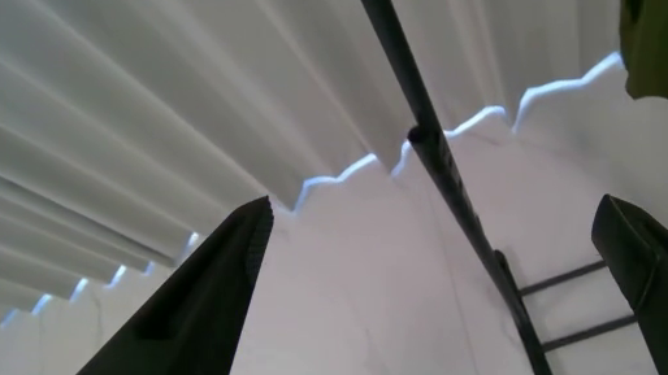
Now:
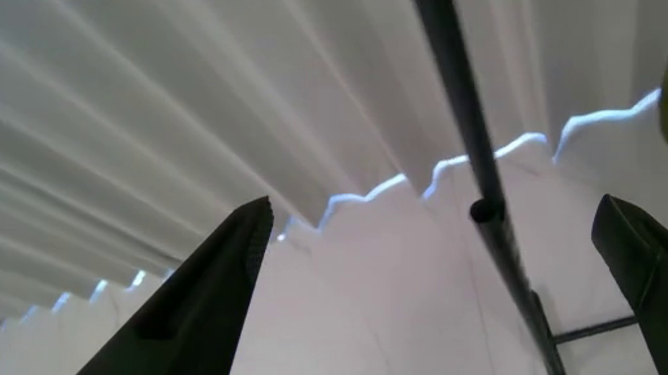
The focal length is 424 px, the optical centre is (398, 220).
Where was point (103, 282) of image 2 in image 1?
[83, 280]
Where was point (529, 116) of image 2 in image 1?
[487, 90]
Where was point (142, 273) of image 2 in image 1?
[123, 268]
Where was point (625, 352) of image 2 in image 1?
[585, 297]
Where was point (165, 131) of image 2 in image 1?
[138, 120]
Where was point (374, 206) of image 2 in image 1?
[347, 187]
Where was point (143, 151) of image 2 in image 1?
[118, 140]
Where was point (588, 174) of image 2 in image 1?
[545, 141]
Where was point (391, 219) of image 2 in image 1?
[365, 198]
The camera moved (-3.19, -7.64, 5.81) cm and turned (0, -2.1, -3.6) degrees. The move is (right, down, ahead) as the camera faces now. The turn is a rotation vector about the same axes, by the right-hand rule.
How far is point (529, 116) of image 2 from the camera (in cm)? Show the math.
Same point in image 1: (487, 90)
Lens distortion: small
Corrected for the turn = (487, 90) rotated by (0, 2.1, 3.6) degrees = (511, 95)
Shift in y = 95 - 116 = -21 px
Pixels from centre = 95 - 220 = -125 px
Depth = (focal length × move down - pixels from centre × move ahead) / shift = (424 × (-7.64) - (-125) × 5.81) / (-21) = (-3239.36 - (-726.25)) / (-21) = -2513.11 / (-21) = 119.7 cm
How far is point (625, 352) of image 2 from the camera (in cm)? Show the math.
Same point in image 1: (585, 297)
Lens distortion: small
Corrected for the turn = (585, 297) rotated by (0, 2.1, 3.6) degrees = (599, 311)
Shift in y = 311 - 352 = -41 px
Pixels from centre = 311 - 220 = 91 px
Depth = (focal length × move down - pixels from centre × move ahead) / shift = (424 × (-7.64) - 91 × 5.81) / (-41) = (-3239.36 - 528.71) / (-41) = -3768.07 / (-41) = 91.9 cm
